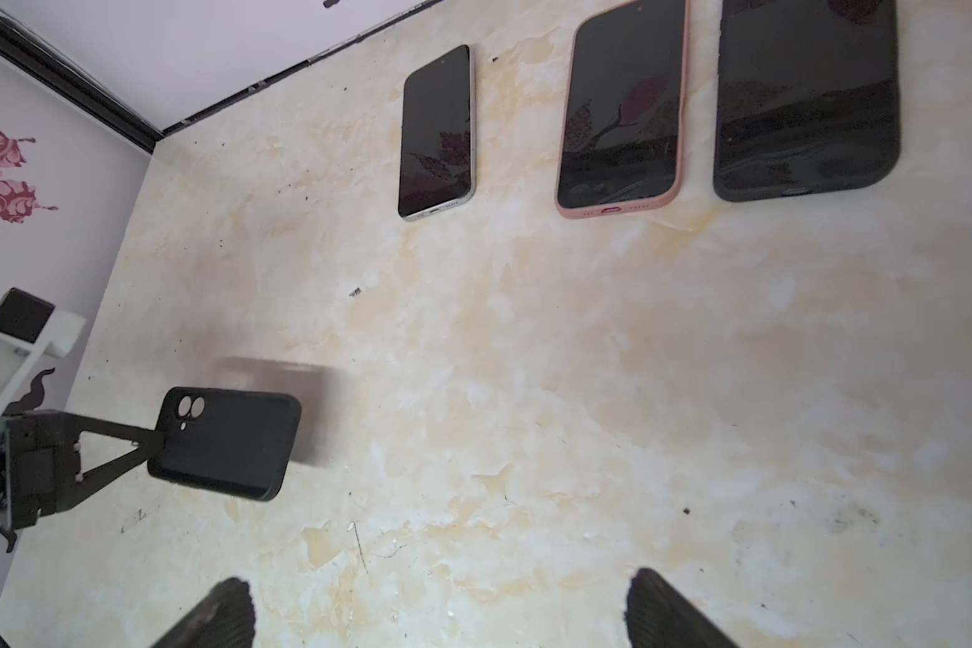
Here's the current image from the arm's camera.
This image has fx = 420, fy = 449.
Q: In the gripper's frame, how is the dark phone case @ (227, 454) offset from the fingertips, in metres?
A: 0.161 m to the left, then 0.125 m down, then 0.202 m forward.
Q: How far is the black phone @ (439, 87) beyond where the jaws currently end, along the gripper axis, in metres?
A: 0.370 m.
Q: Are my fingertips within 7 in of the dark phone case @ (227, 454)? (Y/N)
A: N.
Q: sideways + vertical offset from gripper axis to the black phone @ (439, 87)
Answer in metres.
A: 0.008 m to the right, then 0.119 m up.
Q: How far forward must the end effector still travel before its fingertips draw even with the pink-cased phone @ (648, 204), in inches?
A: 7.9 in.
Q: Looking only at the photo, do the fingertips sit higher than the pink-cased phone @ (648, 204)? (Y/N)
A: N.
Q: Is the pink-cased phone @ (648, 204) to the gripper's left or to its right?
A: Right.
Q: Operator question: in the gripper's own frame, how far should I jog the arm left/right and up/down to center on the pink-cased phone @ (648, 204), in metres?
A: 0.131 m to the right, then 0.050 m up.
